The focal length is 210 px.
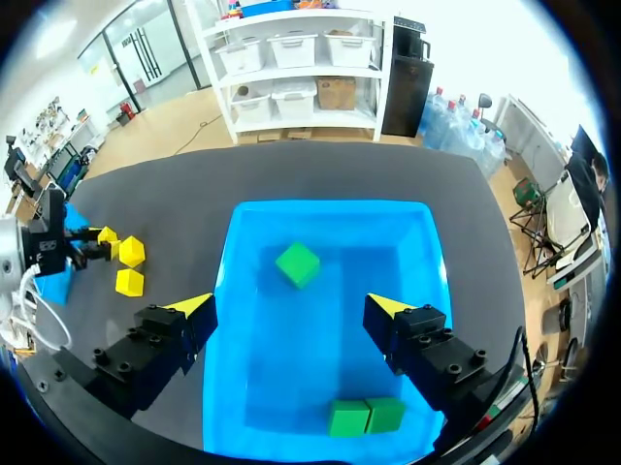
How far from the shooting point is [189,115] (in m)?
1.922

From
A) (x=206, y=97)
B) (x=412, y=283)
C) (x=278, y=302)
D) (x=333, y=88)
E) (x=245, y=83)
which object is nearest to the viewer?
(x=412, y=283)

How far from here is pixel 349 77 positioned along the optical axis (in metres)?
1.088

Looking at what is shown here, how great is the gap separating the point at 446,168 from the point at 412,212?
0.671 feet

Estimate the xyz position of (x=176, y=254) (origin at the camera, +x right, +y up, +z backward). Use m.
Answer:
(-0.162, -0.037, -0.235)

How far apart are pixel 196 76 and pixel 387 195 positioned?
135.16 inches

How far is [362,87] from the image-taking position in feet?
4.210

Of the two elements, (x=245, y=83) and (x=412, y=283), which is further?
(x=245, y=83)

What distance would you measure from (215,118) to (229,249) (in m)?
2.100

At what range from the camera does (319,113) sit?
1320mm

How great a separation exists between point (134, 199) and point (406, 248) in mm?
452

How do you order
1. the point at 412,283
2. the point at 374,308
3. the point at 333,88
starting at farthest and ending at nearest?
the point at 333,88 → the point at 412,283 → the point at 374,308

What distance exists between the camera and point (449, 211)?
227 millimetres

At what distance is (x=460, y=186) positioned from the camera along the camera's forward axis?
24.6cm

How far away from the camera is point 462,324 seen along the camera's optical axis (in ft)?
0.507

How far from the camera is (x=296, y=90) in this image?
1129 mm

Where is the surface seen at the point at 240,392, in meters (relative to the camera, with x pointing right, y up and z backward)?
(-0.053, -0.152, -0.135)

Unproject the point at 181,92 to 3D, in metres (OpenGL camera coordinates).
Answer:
(-1.900, 2.185, -2.405)

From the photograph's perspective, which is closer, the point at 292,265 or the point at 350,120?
the point at 292,265

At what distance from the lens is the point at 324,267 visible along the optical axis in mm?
203

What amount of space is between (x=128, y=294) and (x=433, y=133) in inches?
66.25

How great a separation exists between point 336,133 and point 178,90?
288.3 cm

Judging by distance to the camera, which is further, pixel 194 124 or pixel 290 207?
pixel 194 124
